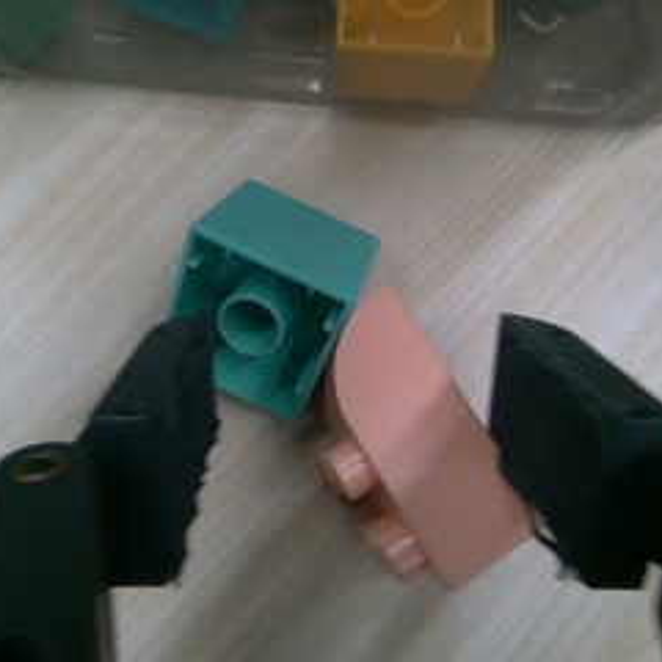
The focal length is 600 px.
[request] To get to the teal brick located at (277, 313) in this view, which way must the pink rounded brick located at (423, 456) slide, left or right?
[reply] left
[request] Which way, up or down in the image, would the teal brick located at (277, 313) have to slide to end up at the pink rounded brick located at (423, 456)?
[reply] down
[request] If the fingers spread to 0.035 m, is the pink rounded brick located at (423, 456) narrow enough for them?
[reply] yes
